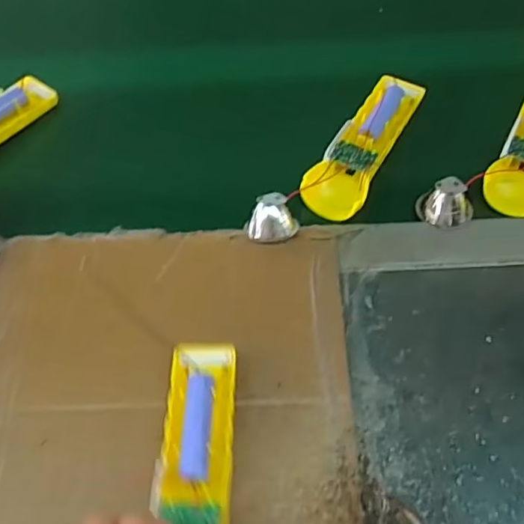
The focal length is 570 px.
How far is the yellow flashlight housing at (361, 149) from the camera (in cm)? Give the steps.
Edge pixels: (396, 77), (318, 216)
Real size ≈ 13.4 cm
Apparent size = √((396 - 318)² + (216 - 77)²) = 159 px
Distance from the camera = focal length · real size / apparent size = 570 · 13.4 / 159 = 48.0 cm
